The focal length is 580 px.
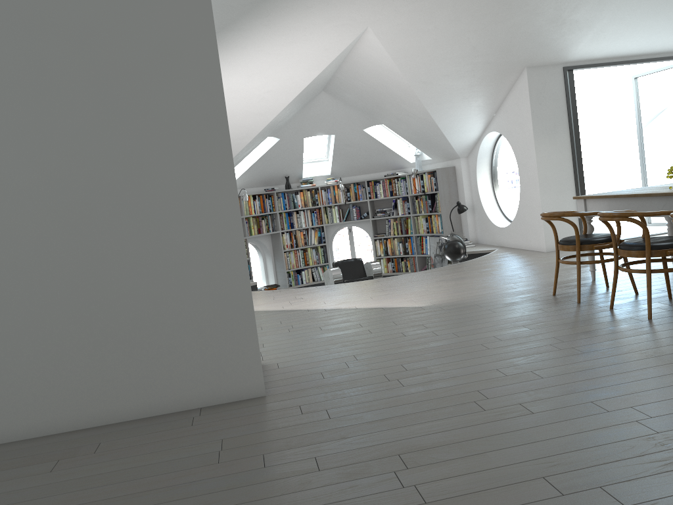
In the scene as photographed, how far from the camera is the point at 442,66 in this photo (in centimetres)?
727

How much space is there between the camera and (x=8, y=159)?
3050 millimetres

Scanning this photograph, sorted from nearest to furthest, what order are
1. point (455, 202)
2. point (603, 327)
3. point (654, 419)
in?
point (654, 419)
point (603, 327)
point (455, 202)

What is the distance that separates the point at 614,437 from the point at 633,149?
9.50m

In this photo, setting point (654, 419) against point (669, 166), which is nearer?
point (654, 419)

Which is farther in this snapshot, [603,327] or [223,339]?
[603,327]

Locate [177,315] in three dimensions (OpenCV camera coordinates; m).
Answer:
(-0.88, 0.44, 3.23)

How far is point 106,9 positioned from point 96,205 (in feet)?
3.42

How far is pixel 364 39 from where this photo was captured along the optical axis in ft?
22.1

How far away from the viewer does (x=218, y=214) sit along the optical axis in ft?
10.6

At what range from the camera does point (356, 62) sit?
7576 millimetres

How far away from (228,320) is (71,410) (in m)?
0.96

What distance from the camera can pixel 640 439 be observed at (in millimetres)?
2234

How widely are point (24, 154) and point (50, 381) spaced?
121 centimetres

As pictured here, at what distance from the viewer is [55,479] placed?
2.56 m

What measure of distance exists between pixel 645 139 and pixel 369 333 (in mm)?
26334

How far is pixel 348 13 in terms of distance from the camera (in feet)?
19.9

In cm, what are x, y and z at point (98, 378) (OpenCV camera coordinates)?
(-130, 78, 317)

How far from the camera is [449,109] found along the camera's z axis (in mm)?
8285

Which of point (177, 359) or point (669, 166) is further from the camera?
point (669, 166)

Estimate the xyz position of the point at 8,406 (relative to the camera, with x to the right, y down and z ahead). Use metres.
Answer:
(-1.74, 0.91, 3.10)

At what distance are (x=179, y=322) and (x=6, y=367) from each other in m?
0.92

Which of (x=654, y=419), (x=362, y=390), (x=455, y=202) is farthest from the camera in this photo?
(x=455, y=202)
